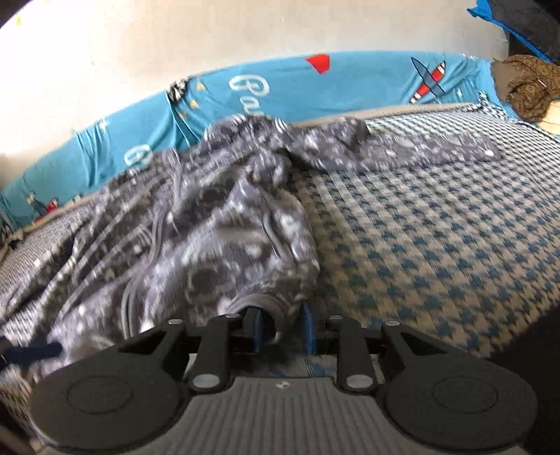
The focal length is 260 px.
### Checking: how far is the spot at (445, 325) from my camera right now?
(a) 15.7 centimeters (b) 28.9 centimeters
a

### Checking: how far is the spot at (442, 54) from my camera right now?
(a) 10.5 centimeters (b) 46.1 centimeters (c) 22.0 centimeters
b

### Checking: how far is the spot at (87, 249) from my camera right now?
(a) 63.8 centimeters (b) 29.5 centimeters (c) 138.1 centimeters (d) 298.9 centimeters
b

